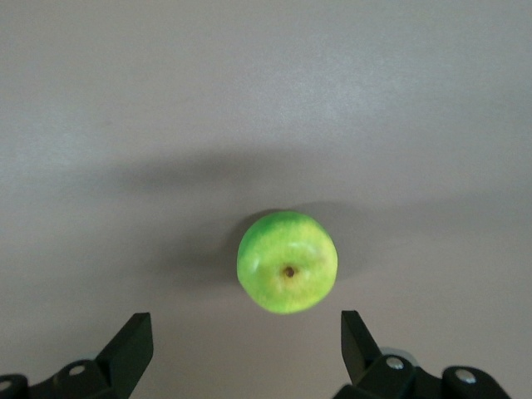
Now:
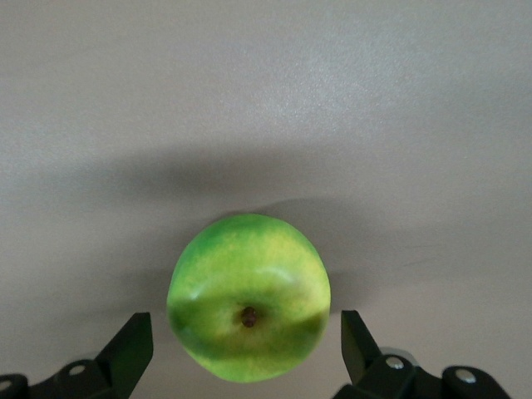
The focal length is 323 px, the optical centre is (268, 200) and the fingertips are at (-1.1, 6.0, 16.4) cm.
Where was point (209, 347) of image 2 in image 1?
[266, 289]
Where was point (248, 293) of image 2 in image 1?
[290, 257]
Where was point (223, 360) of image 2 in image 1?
[274, 297]
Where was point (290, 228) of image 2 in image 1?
[313, 220]
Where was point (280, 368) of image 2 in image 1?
[307, 303]
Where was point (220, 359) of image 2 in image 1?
[272, 296]
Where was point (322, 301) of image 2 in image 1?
[333, 265]
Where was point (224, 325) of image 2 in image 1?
[275, 276]
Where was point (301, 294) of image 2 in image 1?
[321, 259]
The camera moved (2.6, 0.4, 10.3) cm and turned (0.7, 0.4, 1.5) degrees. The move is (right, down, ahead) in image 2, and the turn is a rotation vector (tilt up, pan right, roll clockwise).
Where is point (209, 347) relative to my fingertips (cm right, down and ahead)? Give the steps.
Same point in image 1: (266, 289)
Lens distortion: small
Without the rotation = (266, 289) rotated by (-0.7, -0.4, -1.5) degrees = (266, 293)
Parallax in x = 266 − 209 = 57 px
Pixels from centre = 266 − 268 = -2 px
Depth = (focal length × move right − pixels from centre × move ahead) ÷ parallax = (323 × 2.6 − (-2) × 10.3) ÷ 57 = (839.8 − (-20.6)) ÷ 57 = 860.4 ÷ 57 = 15.1 cm
Right of the camera = (x − centre x) × depth ÷ focal length = (209 − 268) × 15.1 ÷ 323 = -2.8 cm
Down from the camera = (y − centre y) × depth ÷ focal length = (347 − 200) × 15.1 ÷ 323 = 6.9 cm
From the fingertips = (right, down, depth) − fingertips = (-2.8, 6.9, 15.1) − (-1.1, 6.0, 16.4) = (-1.7, 0.9, -1.3) cm
Between the fingers? yes
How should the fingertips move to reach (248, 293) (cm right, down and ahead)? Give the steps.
Same point in image 1: (290, 257)
Lens distortion: small
Without the rotation = (290, 257) rotated by (-0.7, -0.4, -1.5) degrees = (289, 260)
Parallax in x = 289 − 248 = 41 px
Pixels from centre = 289 − 268 = 21 px
Depth = (focal length × move right − pixels from centre × move ahead) ÷ parallax = (323 × 2.6 − 21 × 10.3) ÷ 41 = (839.8 − 216.3) ÷ 41 = 623.5 ÷ 41 = 15.2 cm
Right of the camera = (x − centre x) × depth ÷ focal length = (248 − 268) × 15.2 ÷ 323 = -0.9 cm
Down from the camera = (y − centre y) × depth ÷ focal length = (293 − 200) × 15.2 ÷ 323 = 4.4 cm
From the fingertips = (right, down, depth) − fingertips = (-0.9, 4.4, 15.2) − (-1.1, 6.0, 16.4) = (0.2, -1.6, -1.2) cm
Between the fingers? maybe
